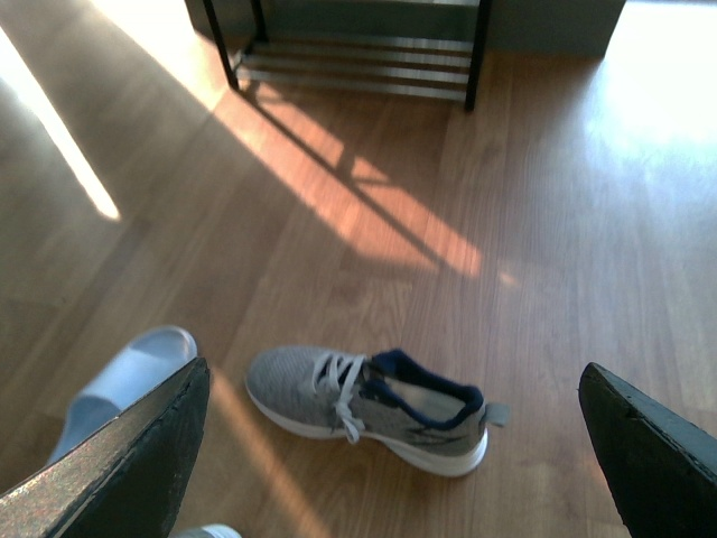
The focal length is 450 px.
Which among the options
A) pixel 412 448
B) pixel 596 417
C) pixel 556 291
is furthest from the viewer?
pixel 556 291

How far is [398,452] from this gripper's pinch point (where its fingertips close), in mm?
421

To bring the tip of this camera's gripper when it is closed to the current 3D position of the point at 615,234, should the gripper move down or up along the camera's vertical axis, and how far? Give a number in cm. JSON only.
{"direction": "up", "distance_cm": 8.0}

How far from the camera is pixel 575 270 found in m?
0.61

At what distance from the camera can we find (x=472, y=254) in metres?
0.64

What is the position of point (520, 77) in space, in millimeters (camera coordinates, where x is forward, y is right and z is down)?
(882, 322, -391)

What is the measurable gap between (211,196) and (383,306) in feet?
1.17

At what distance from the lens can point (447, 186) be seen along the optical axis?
2.369 ft

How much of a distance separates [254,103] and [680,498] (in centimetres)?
93.0

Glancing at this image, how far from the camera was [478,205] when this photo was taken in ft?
2.28

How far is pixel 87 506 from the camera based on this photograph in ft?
0.20

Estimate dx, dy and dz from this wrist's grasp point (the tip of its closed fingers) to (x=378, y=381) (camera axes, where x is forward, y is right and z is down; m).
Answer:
(0.357, 0.012, 0.088)

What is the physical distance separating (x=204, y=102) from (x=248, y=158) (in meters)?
0.21

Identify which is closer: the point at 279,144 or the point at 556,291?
the point at 556,291

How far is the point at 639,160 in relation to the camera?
0.73 meters

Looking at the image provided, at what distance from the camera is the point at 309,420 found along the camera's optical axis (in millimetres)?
487

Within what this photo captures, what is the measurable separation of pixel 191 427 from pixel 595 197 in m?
0.74

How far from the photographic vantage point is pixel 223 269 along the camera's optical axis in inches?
25.74

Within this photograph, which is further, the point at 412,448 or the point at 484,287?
the point at 484,287

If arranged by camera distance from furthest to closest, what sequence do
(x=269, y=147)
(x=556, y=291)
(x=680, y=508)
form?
(x=269, y=147) → (x=556, y=291) → (x=680, y=508)

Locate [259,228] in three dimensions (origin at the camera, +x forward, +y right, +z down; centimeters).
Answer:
(69.4, -15.4, -7.2)

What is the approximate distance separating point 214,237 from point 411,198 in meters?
0.31

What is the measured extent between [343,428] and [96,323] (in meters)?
0.39

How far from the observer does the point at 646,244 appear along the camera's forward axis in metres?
0.63

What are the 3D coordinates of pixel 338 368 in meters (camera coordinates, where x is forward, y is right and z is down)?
(0.480, -0.021, 0.101)

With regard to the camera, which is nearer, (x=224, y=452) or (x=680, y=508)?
(x=680, y=508)

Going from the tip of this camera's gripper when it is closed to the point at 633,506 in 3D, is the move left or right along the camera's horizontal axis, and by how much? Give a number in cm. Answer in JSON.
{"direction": "right", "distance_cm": 4.3}
